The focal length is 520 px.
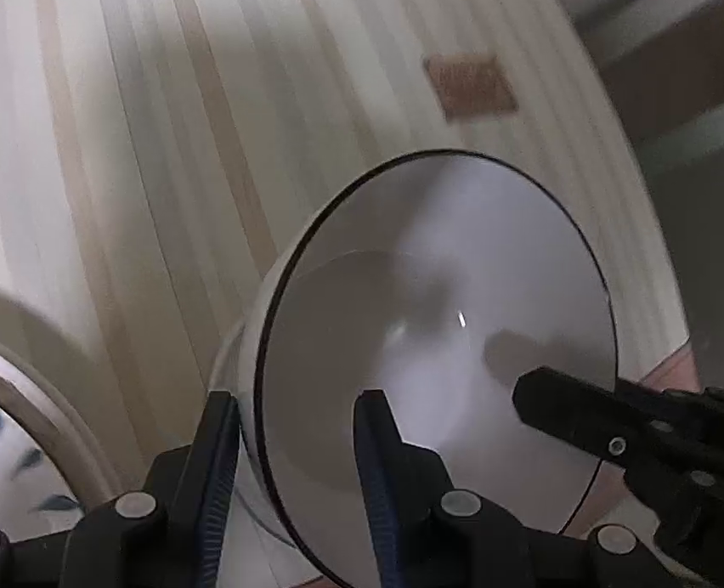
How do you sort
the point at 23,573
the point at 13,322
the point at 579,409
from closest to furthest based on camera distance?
the point at 23,573 < the point at 579,409 < the point at 13,322

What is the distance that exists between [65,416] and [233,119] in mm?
190

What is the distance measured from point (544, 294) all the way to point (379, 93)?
22.4 cm

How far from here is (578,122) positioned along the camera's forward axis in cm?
41.1

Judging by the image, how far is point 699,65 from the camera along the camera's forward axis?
0.431m

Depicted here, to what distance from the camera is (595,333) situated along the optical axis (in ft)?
0.496

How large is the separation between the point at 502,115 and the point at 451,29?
79mm

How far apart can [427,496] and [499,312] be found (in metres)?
0.093

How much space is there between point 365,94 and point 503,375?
0.743 feet

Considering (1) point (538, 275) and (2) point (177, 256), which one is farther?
(2) point (177, 256)

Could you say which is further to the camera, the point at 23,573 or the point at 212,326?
the point at 212,326

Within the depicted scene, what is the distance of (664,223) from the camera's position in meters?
0.538

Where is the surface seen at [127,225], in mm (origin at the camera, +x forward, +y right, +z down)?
(256, -124, -36)

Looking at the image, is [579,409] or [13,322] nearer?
[579,409]

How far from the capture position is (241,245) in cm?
28.0

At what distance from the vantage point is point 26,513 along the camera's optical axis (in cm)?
18.3

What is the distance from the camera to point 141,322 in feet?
0.830

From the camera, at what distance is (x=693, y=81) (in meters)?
0.446

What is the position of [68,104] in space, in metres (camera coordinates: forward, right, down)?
(0.248, -0.165, -0.109)

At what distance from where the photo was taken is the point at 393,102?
1.092 ft

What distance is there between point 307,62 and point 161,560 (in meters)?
0.310

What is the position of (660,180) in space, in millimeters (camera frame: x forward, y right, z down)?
(526, 353, -125)

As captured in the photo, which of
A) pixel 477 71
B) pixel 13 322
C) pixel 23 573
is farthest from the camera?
pixel 477 71
